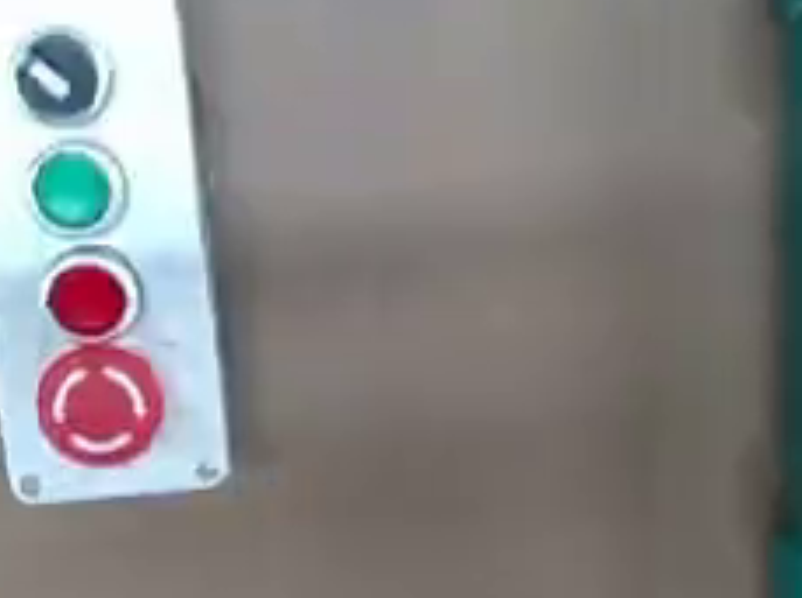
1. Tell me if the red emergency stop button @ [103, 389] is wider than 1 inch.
yes
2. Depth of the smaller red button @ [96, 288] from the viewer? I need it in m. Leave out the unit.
0.41
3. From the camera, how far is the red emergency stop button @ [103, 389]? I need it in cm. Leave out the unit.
41
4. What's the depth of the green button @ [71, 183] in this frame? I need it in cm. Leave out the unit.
41
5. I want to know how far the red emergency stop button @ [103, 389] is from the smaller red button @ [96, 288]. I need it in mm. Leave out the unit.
31
